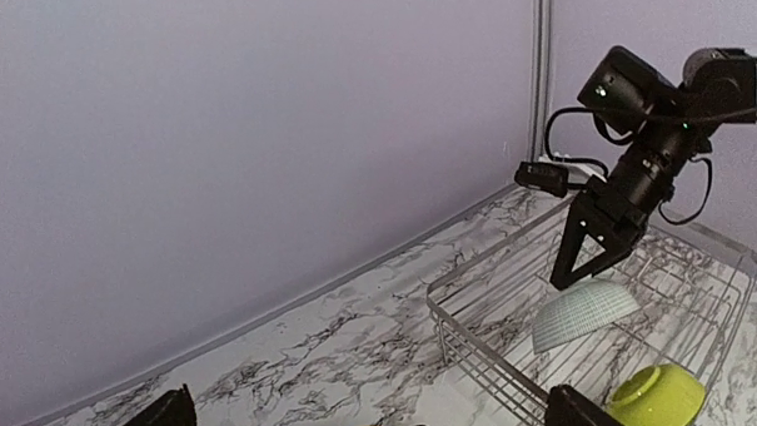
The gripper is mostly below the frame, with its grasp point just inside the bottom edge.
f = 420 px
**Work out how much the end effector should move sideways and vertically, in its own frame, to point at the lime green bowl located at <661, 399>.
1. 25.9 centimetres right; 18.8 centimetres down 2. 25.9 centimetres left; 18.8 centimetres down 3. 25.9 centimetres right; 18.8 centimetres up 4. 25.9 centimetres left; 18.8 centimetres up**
1.

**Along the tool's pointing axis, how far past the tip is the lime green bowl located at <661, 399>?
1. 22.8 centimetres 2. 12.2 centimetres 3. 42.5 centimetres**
2.

